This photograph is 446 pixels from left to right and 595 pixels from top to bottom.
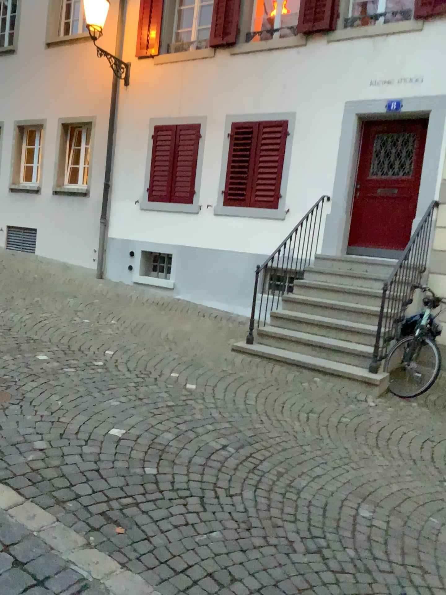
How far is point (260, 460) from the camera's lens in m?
3.17

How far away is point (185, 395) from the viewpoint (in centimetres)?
414

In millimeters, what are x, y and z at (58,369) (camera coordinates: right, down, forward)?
(-1399, 670, 4203)

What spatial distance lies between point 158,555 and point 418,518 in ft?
5.08

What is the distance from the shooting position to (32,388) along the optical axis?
3.71 metres

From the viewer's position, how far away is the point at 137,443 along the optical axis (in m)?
3.11

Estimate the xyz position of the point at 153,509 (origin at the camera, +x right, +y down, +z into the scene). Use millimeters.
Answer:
(-344, 1088, 2461)

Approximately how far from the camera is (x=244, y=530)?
2.42m

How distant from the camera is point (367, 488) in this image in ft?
9.98

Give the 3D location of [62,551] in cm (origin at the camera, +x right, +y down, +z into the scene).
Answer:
(-66, 108, 204)

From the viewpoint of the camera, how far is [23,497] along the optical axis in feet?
7.70

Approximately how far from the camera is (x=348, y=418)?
4.22 meters

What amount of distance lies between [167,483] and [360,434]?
71.9 inches

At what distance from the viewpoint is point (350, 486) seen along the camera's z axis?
3.04 metres

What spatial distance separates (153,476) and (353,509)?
114 centimetres
